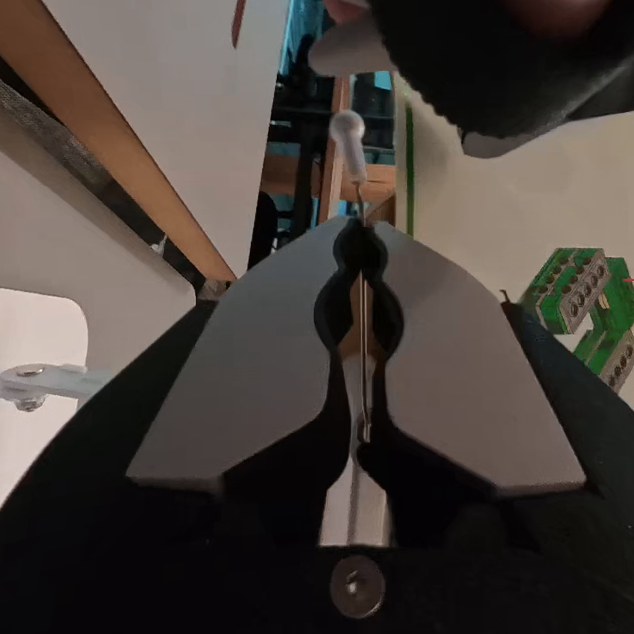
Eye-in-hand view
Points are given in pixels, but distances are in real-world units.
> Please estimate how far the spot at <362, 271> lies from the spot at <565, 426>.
About 6.3 centimetres, straight-line.
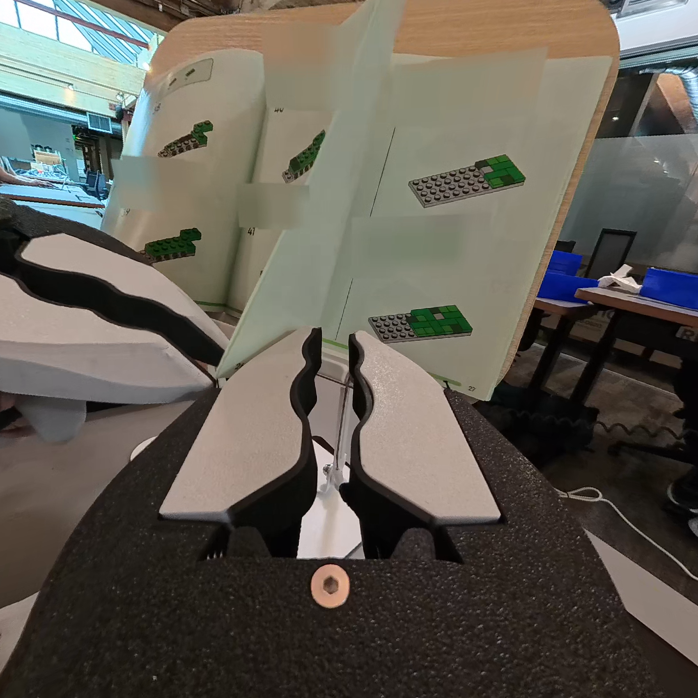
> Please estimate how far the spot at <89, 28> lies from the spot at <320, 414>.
About 732.0 centimetres, straight-line.
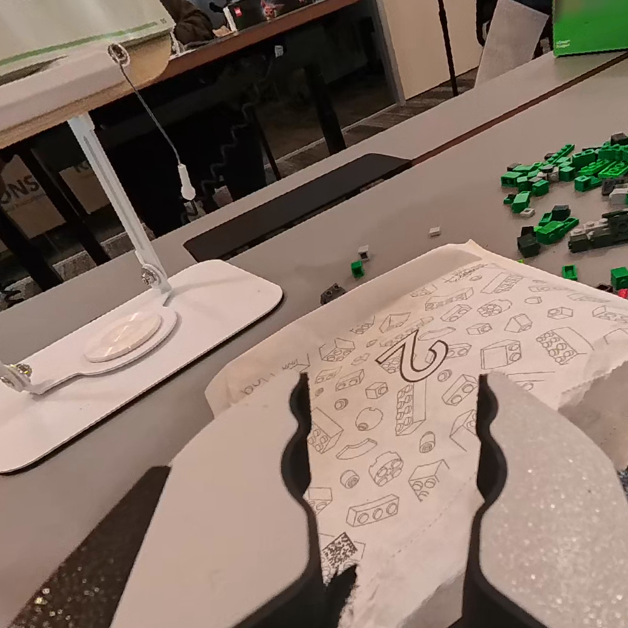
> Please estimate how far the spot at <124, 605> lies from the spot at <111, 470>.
About 24.2 centimetres, straight-line.
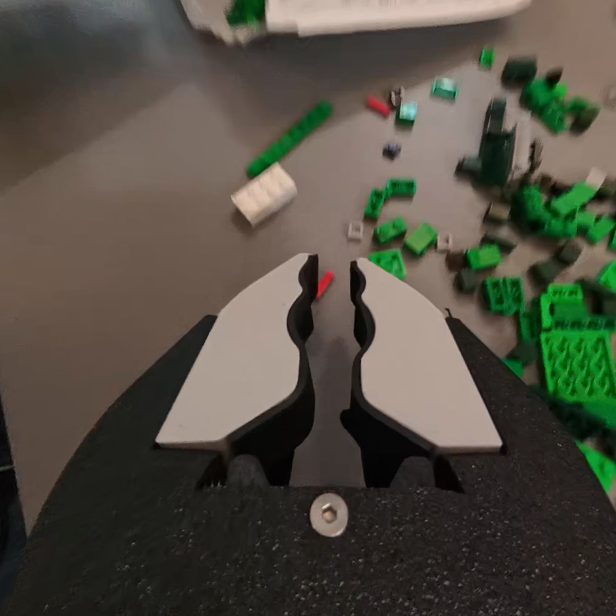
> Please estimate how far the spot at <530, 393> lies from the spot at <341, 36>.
About 23.8 centimetres, straight-line.
